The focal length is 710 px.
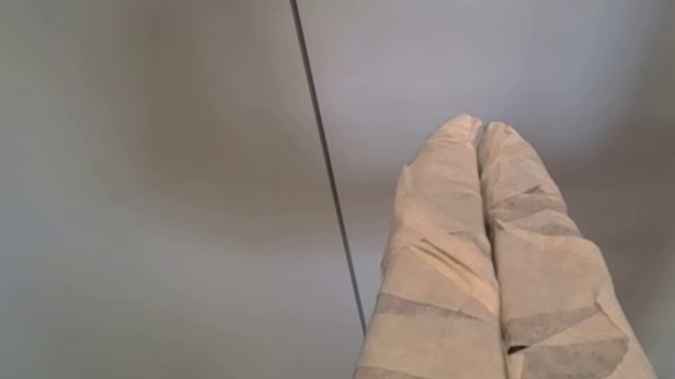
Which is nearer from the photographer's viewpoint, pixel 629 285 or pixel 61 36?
pixel 61 36

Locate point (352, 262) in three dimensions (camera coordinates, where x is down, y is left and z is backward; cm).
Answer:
(7.0, -1.6, -68.8)

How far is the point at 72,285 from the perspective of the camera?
71.0 centimetres

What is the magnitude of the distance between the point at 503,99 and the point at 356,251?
215mm

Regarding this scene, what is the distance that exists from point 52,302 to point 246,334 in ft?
0.632

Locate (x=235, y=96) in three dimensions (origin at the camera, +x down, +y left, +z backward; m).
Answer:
(-0.070, 0.075, -0.546)

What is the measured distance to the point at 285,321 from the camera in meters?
0.761

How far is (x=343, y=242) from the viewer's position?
66.6 centimetres

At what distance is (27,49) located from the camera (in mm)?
517

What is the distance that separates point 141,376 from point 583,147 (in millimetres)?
556

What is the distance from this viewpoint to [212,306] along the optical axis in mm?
739

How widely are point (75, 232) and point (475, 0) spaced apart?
0.404m

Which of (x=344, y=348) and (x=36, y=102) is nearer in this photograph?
(x=36, y=102)

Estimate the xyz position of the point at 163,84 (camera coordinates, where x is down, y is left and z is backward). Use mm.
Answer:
(-77, 126, -538)

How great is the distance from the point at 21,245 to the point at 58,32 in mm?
242

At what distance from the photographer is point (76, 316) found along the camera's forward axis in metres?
0.747

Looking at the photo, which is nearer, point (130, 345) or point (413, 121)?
point (413, 121)

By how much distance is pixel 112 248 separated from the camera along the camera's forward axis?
2.202 feet

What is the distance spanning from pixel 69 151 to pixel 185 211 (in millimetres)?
106

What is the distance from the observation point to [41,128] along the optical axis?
56.8cm

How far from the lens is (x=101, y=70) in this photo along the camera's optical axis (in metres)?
0.529
